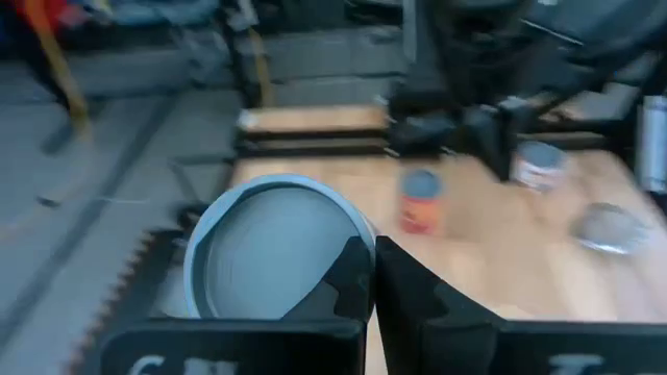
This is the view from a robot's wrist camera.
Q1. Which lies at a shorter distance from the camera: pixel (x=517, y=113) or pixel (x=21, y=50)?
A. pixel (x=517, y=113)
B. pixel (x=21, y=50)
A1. A

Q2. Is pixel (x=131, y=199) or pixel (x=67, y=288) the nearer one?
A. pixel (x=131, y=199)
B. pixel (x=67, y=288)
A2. B

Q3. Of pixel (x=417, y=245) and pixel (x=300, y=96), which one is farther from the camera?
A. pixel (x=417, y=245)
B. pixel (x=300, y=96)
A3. B

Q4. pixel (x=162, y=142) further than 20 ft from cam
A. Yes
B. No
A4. B

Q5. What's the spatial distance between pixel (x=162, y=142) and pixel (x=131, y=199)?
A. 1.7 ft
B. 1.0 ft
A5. A

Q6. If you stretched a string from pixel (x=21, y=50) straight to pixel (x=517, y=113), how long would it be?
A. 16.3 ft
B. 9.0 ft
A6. B

